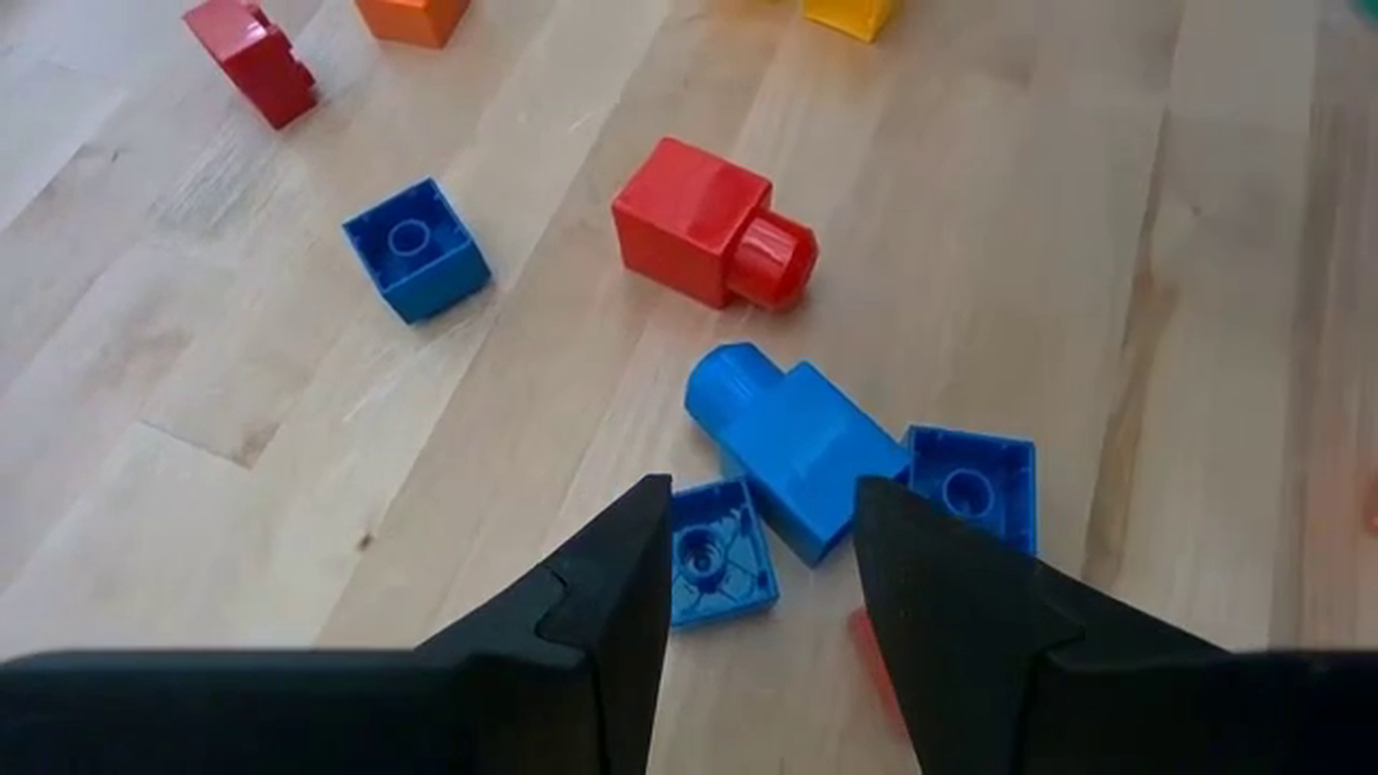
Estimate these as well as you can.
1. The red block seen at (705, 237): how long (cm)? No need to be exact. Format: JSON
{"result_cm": 6}
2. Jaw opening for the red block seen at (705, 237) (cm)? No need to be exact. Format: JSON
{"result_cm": 4}
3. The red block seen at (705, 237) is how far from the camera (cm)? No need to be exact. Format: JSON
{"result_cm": 20}
